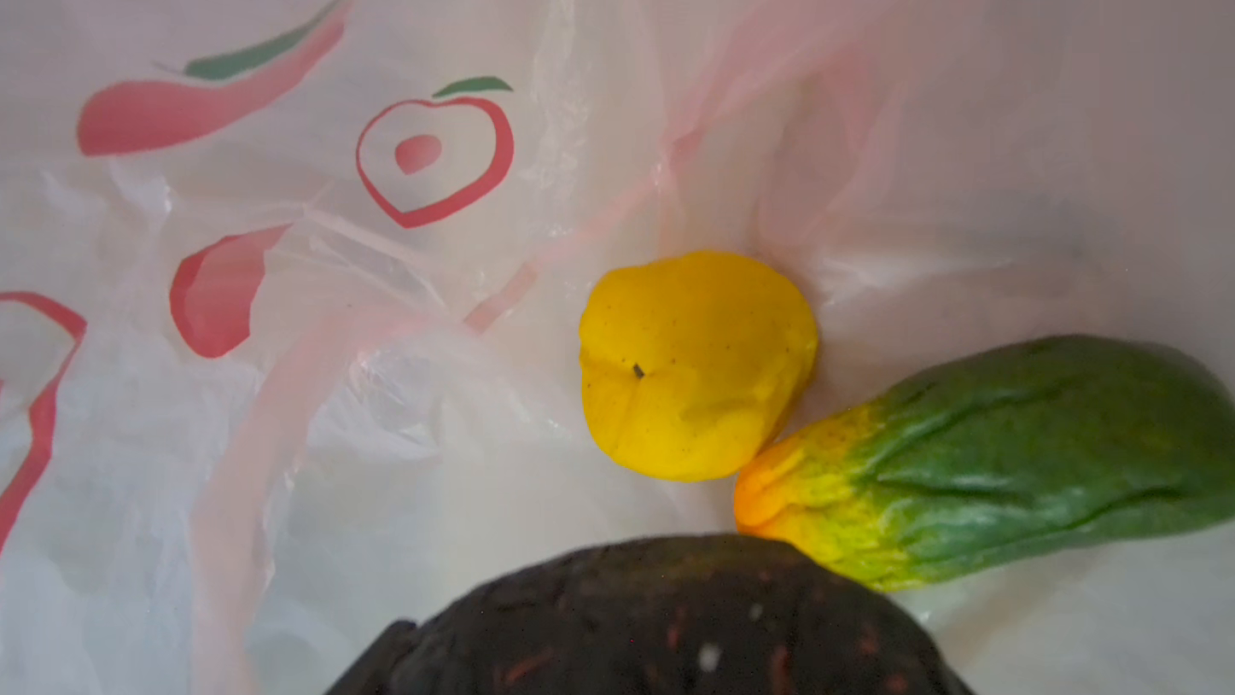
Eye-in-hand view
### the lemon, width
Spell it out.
eight centimetres

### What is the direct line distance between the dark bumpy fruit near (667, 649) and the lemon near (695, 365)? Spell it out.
eleven centimetres

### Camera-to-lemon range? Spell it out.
seventeen centimetres

